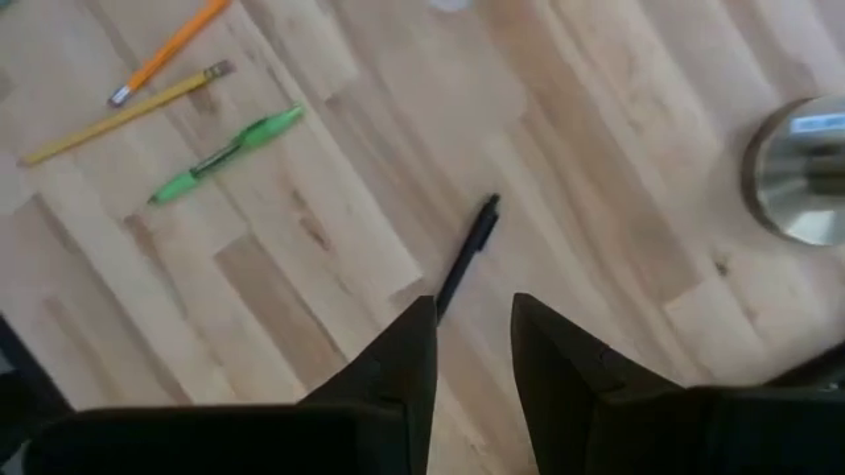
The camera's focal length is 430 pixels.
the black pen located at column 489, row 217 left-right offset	0.03 meters right
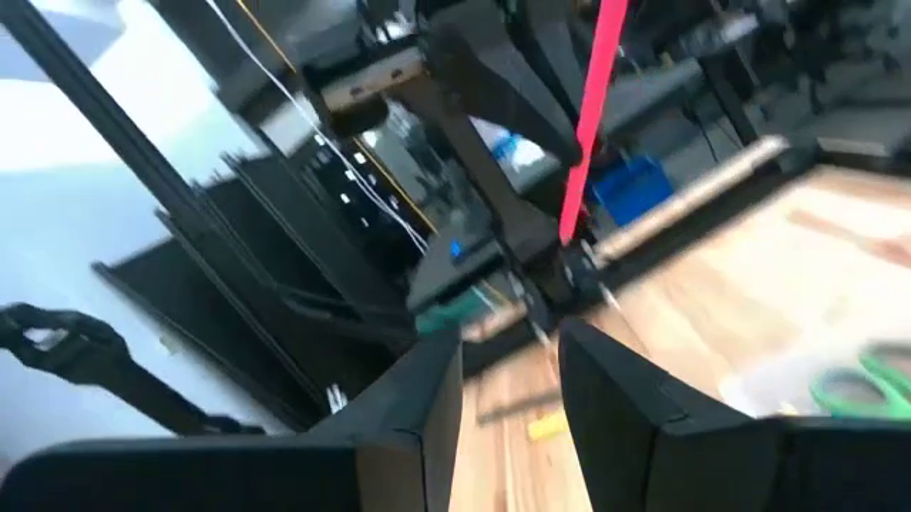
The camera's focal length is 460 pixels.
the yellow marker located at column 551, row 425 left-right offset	0.08 meters right
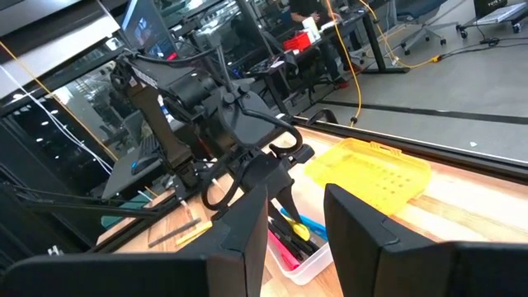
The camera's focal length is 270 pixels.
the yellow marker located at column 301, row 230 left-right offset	0.04 meters right
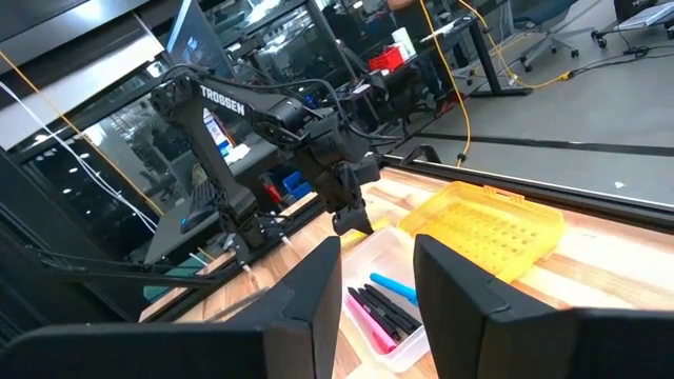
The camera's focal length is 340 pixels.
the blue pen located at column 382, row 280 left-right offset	0.04 meters right
